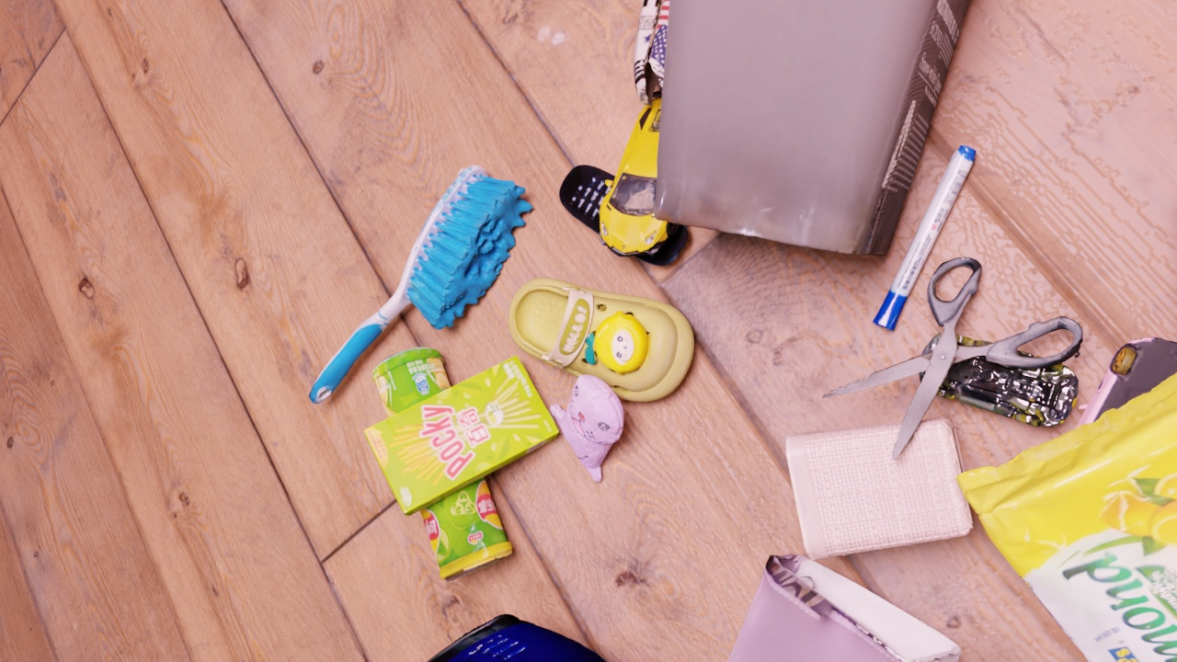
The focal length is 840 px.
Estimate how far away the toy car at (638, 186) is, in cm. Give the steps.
Endpoints: (641, 110), (661, 244)
Actual size ≈ 11.5 cm
Apparent size = √((661 − 641)² + (244 − 110)²) = 135 px
Depth = focal length × actual size / apparent size = 840 × 11.5 / 135 = 71.6 cm
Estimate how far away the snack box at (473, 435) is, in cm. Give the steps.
Endpoints: (383, 474), (540, 396)
Actual size ≈ 16.0 cm
Apparent size = √((540 − 383)² + (474 − 396)²) = 175 px
Depth = focal length × actual size / apparent size = 840 × 16.0 / 175 = 76.8 cm
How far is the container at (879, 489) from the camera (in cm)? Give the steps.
Endpoints: (793, 497), (961, 471)
Actual size ≈ 12.3 cm
Apparent size = √((961 − 793)² + (497 − 471)²) = 170 px
Depth = focal length × actual size / apparent size = 840 × 12.3 / 170 = 60.8 cm
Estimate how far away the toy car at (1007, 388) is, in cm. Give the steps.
Endpoints: (941, 387), (1077, 397)
Actual size ≈ 9.8 cm
Apparent size = √((1077 − 941)² + (397 − 387)²) = 136 px
Depth = focal length × actual size / apparent size = 840 × 9.8 / 136 = 60.5 cm
